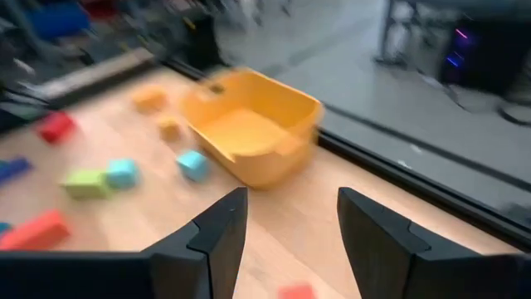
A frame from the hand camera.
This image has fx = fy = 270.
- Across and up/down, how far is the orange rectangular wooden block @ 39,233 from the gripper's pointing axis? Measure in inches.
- It's 11.1 in left and 5.8 in down.
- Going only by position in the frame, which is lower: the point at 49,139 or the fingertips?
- In the frame, the fingertips appear lower than the point at 49,139.
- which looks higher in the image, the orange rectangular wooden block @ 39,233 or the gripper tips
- The gripper tips are higher in the image.
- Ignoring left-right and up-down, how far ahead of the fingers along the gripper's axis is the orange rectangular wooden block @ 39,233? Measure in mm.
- About 166 mm.
